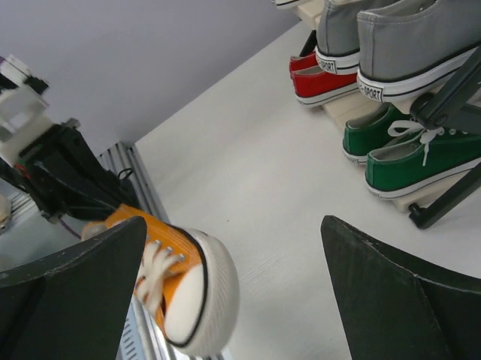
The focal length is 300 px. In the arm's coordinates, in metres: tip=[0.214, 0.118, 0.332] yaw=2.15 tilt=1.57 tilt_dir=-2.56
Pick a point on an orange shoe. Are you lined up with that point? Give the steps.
Orange shoe: pixel (188, 281)
Going straight down, the gripper lands at: (329, 345)
Error right in the picture ≈ -0.067 m
Error up in the picture ≈ 0.004 m
Picture right, in the arm's axes = (cos(yaw), sin(yaw)) = (cos(2.15), sin(2.15)) = (-0.547, 0.837)
Picture up, in the arm's axes = (-sin(yaw), cos(yaw)) = (-0.837, -0.547)
Move = error right * picture right + error up * picture up = -0.067 * (-0.547, 0.837) + 0.004 * (-0.837, -0.547) = (0.033, -0.058) m
Goal = tip + move = (0.214, 0.118) + (0.033, -0.058) = (0.247, 0.060) m
Distance to move = sqrt(0.033^2 + (-0.058)^2) = 0.067 m
Lined up (within 0.02 m)? 0.067 >= 0.02, so no
